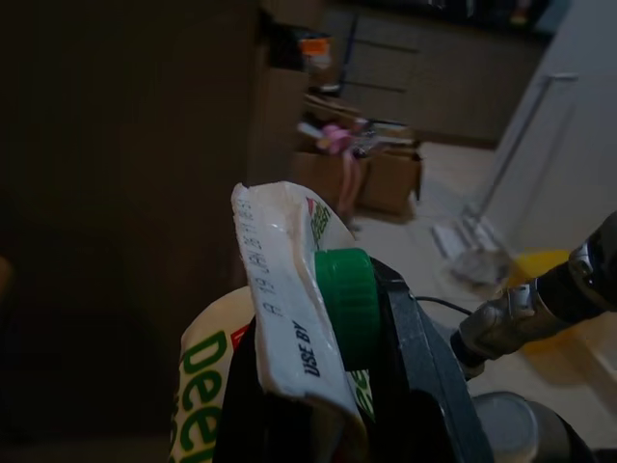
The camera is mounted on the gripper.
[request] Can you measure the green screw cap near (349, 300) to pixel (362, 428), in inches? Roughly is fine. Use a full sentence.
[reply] The actual distance between the green screw cap near (349, 300) and pixel (362, 428) is close to 1 inch.
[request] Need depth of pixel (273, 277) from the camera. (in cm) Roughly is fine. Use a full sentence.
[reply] Pixel (273, 277) appears at a camera distance of 7 centimeters.
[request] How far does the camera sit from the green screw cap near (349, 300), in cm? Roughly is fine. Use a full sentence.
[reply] From the lens, the green screw cap near (349, 300) is about 8 centimeters away.
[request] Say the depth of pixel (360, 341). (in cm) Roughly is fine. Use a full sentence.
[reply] In this image, the depth of pixel (360, 341) is roughly 8 centimeters.
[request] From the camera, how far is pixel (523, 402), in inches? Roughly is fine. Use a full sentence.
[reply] Relative to the camera, pixel (523, 402) sits at a depth of 14 inches.
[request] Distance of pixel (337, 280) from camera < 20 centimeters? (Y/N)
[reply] Y
